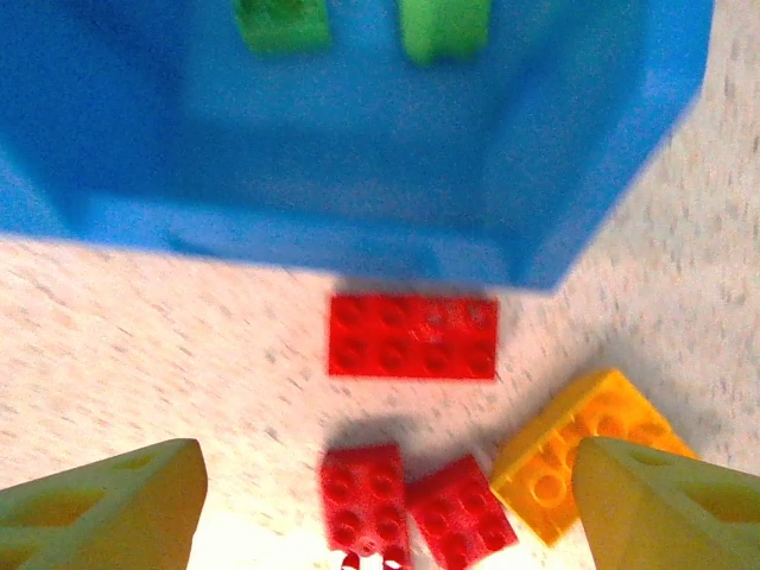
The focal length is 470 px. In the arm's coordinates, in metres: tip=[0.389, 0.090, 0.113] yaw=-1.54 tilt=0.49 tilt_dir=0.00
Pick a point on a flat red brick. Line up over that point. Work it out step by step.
Flat red brick: at (412, 336)
Spot straight below the gripper: (383, 382)
Gap right in the image ~ 0.011 m
Gap up in the image ~ 0.021 m
Image right, in the arm's axes = (cos(yaw), sin(yaw)) = (cos(-1.54), sin(-1.54)) = (0.031, -1.000)
Image up, in the arm's axes = (-sin(yaw), cos(yaw)) = (1.000, 0.031)
Move = gap right * image right + gap up * image up = 0.011 * (0.031, -1.000) + 0.021 * (1.000, 0.031) = (0.021, -0.010) m
Target = tip + move = (0.389, 0.090) + (0.021, -0.010) = (0.410, 0.080) m
Length of the move = sqrt(0.021**2 + (-0.010)**2) = 0.023 m
Lined up before the move (within 0.02 m)? 0.023 >= 0.02, so no
